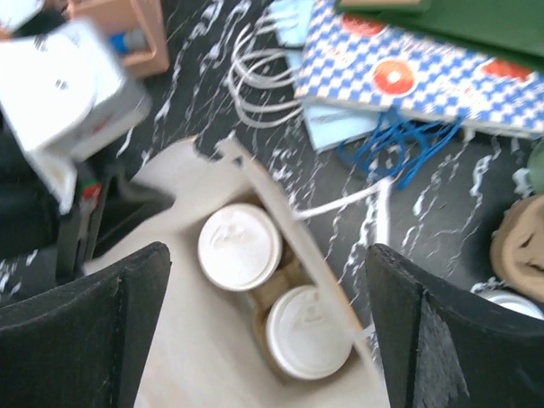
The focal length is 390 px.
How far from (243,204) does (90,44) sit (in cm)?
25.5

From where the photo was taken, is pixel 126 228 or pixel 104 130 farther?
pixel 126 228

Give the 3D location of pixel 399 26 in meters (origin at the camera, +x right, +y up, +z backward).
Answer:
(0.146, 0.204, -0.441)

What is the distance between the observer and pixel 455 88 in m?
0.420

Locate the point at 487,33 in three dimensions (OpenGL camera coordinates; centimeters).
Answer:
(23.1, 18.2, -40.7)

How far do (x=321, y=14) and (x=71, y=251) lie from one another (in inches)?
15.37

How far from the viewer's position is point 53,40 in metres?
0.149

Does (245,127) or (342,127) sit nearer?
(342,127)

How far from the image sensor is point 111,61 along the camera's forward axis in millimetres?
151

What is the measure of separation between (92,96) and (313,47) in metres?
0.355

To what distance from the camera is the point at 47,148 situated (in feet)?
0.483

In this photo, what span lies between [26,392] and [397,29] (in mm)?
478

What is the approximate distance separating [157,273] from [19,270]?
21.54 inches

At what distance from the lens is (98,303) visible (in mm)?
93

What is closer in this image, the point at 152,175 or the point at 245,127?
the point at 152,175

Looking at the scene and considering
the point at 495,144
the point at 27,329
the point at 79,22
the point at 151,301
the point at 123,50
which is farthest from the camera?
the point at 123,50

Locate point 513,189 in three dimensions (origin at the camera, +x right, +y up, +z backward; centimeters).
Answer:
(29.7, 1.8, -46.6)

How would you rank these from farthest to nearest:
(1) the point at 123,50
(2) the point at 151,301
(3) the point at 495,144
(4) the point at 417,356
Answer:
(1) the point at 123,50
(3) the point at 495,144
(2) the point at 151,301
(4) the point at 417,356

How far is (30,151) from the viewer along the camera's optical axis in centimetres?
14.4

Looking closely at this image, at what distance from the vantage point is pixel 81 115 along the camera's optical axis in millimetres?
146

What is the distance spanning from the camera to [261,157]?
526mm

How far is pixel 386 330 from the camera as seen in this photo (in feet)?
0.388

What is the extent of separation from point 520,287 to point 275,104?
0.363 metres
